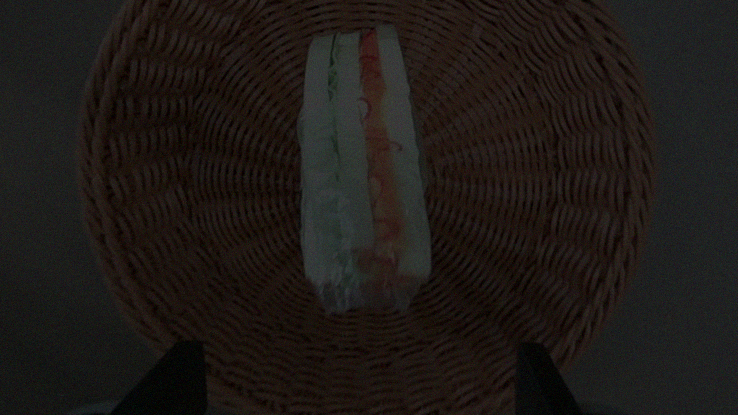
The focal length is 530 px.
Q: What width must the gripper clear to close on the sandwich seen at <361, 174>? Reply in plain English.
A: Best guess: 52 millimetres.
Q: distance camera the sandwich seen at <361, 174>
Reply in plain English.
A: 218 millimetres, roughly.
